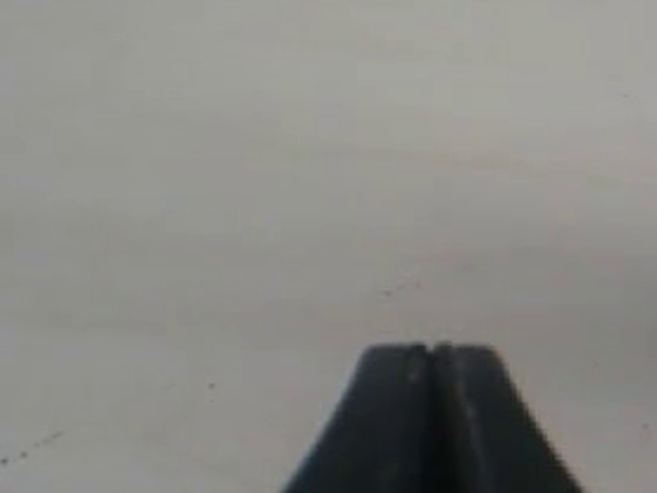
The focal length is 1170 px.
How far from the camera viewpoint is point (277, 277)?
38.8 cm

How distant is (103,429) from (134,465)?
1.6cm

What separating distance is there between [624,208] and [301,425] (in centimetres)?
15.0

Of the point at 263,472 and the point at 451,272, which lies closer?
the point at 263,472

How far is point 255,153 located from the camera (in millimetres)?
436

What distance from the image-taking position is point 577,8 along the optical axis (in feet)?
1.712

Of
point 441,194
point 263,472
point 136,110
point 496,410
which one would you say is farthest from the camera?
point 136,110

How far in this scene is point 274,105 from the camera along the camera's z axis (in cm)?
45.9

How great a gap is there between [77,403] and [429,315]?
0.109 metres

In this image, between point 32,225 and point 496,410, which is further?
point 32,225

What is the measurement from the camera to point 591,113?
460mm

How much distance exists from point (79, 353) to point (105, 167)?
8.9 cm

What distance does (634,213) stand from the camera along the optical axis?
0.415 m

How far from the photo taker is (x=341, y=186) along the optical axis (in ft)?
1.387

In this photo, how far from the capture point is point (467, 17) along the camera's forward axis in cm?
51.4

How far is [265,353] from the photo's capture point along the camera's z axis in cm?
36.3

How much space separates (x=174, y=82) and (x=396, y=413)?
1.260 feet

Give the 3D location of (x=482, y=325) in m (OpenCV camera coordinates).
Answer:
(0.049, 0.025, 0.373)

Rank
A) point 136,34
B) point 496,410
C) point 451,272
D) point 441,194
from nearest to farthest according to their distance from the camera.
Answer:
point 496,410
point 451,272
point 441,194
point 136,34

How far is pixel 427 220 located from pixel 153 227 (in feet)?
0.307

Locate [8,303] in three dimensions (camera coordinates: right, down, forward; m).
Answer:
(-0.098, 0.017, 0.378)

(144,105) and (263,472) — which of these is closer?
(263,472)

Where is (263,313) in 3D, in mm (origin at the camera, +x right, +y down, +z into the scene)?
(-20, 21, 375)
